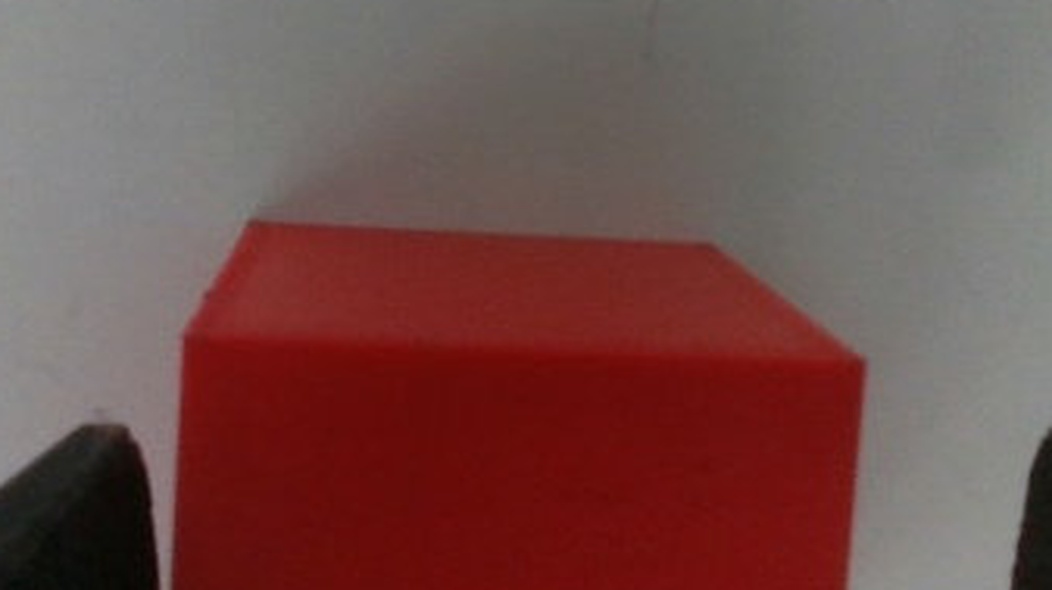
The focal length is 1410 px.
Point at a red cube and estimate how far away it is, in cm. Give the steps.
Pixel: (516, 479)
Edge pixels: (180, 472), (854, 500)
Size in the image = √((854 - 180)² + (500 - 472)²) = 675 px
True size ≈ 5.0 cm
Distance from the camera = focal length × true size / size in the image = 1410 × 5.0 / 675 = 10.4 cm
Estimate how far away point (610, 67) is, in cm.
14.9
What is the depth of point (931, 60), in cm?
15.3
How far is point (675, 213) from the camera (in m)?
0.15
